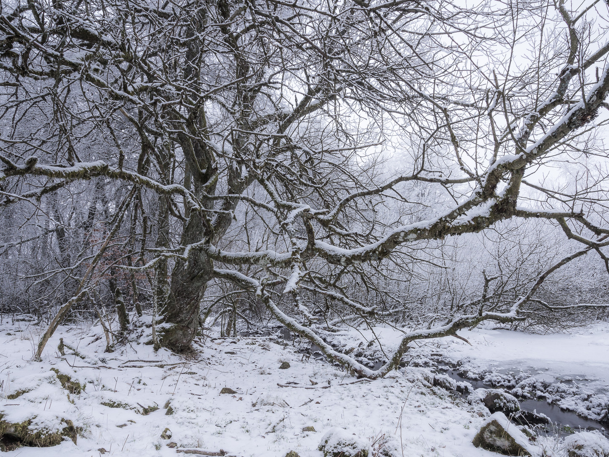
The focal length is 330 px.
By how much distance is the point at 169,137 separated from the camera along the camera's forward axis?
15.3ft

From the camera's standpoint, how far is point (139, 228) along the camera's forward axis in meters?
7.81

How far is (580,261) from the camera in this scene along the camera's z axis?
480 inches

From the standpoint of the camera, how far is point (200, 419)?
11.1 ft

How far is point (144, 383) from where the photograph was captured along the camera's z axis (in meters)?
4.12

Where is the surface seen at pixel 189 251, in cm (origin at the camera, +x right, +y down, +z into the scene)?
(-142, 29, 420)

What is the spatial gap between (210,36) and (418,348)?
8435mm

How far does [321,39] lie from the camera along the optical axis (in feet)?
9.17

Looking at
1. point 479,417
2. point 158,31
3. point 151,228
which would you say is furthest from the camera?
point 151,228

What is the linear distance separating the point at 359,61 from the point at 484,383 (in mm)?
6733

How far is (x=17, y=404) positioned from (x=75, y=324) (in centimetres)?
726

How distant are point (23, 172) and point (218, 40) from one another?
2067 mm

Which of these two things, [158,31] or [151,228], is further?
[151,228]

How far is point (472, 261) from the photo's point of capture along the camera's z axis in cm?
1353

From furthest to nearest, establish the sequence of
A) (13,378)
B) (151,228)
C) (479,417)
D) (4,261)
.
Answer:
(4,261), (151,228), (479,417), (13,378)

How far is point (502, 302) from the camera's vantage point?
5044mm

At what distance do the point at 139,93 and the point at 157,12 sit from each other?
3.32 feet

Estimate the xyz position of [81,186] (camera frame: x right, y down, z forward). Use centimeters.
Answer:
(-545, -103, 842)

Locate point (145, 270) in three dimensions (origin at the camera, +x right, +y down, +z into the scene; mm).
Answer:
(-2236, 593, 4802)

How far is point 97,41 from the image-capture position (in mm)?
3697

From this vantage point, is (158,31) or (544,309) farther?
(544,309)

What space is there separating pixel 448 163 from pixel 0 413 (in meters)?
7.97

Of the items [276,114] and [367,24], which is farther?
[276,114]
